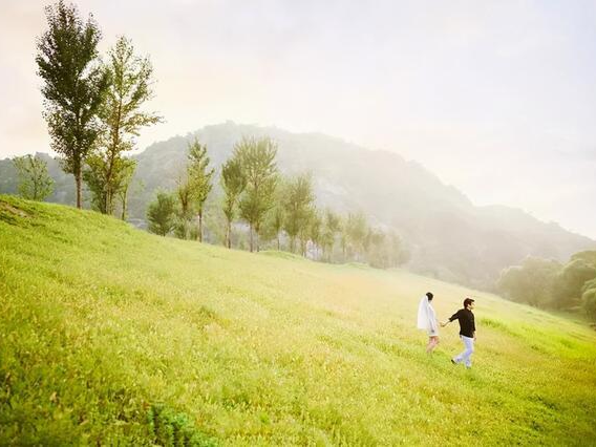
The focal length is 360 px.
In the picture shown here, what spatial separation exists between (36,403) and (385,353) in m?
14.0

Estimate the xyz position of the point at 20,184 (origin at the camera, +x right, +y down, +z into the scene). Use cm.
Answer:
(-4858, -685, 6135)

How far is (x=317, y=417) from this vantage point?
31.0 ft

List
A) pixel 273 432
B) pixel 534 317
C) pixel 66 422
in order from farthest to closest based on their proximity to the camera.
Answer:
pixel 534 317 > pixel 273 432 > pixel 66 422

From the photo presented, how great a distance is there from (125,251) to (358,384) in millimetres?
18458

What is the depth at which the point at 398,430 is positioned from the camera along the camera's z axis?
9.98m

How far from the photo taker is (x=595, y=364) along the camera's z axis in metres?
26.4

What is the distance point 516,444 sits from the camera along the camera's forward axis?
37.2ft

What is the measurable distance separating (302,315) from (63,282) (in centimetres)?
1132

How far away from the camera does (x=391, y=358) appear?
52.5ft

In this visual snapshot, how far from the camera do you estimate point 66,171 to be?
4133 centimetres

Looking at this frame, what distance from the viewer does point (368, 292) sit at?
4015 cm

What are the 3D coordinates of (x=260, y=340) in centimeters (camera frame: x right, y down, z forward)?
(-136, 426, 1290)

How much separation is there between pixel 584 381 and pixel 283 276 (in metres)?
23.1

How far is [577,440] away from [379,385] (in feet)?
24.2

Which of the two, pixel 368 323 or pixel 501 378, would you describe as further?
pixel 368 323

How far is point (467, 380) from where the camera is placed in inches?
630

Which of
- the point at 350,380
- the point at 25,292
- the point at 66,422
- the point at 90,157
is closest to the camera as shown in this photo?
the point at 66,422

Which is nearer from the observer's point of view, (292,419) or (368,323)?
(292,419)

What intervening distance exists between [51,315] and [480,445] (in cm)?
1235

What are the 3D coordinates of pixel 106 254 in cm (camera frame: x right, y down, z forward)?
(-1154, 188, 2120)

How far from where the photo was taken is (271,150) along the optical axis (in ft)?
201

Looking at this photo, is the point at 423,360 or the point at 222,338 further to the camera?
the point at 423,360
